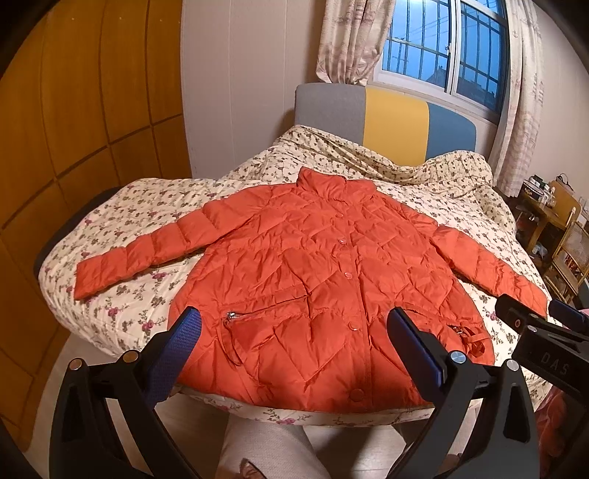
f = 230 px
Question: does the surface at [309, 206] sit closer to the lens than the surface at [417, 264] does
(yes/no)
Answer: no

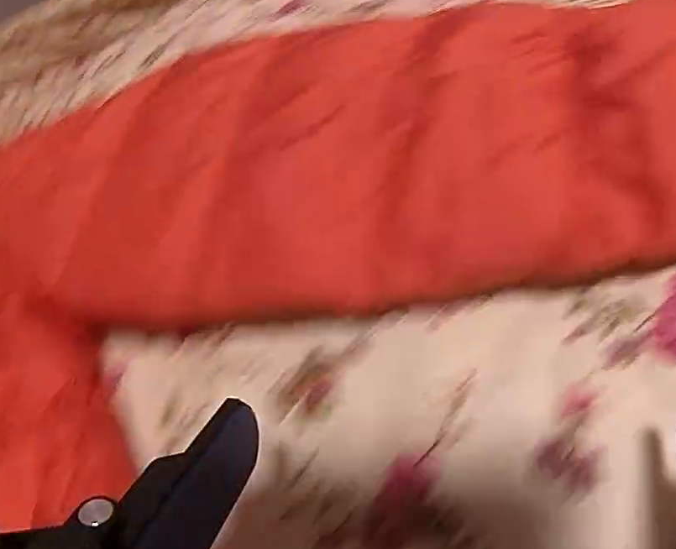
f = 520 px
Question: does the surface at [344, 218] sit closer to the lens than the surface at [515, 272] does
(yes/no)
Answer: no

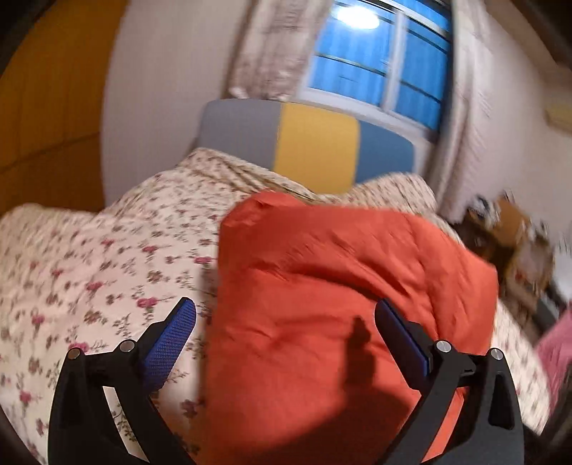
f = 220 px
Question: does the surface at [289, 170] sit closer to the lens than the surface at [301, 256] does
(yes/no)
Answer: no

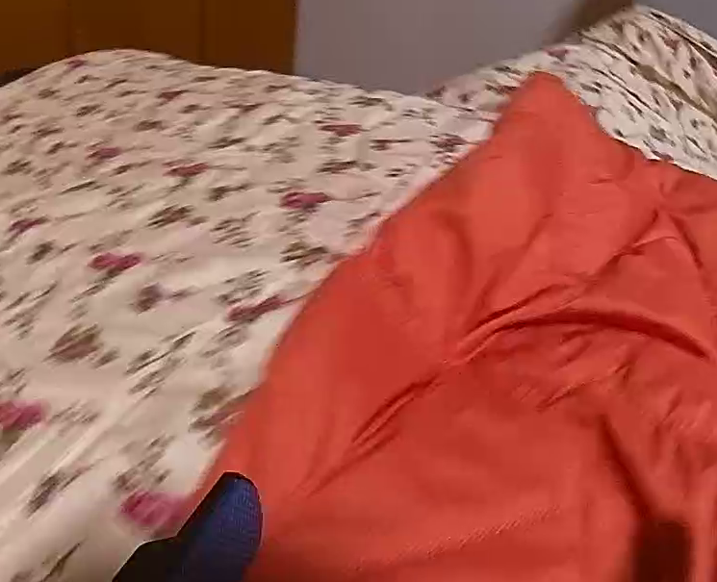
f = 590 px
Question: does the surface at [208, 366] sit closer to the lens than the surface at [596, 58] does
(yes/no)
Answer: yes

